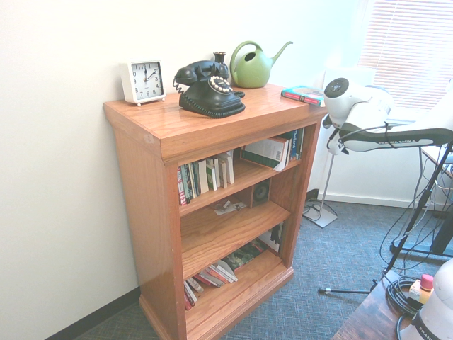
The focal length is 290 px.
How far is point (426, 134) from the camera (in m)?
0.618
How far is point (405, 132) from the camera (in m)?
0.648
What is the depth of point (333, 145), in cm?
91.3
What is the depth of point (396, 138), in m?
0.666
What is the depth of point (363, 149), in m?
0.750
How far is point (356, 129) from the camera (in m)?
0.733
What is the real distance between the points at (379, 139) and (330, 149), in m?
0.247
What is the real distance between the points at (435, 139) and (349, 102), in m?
0.230
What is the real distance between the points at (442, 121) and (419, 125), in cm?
4.3
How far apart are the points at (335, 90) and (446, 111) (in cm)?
26.3
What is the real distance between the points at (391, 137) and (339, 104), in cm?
16.7
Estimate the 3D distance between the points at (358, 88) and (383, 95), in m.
0.064
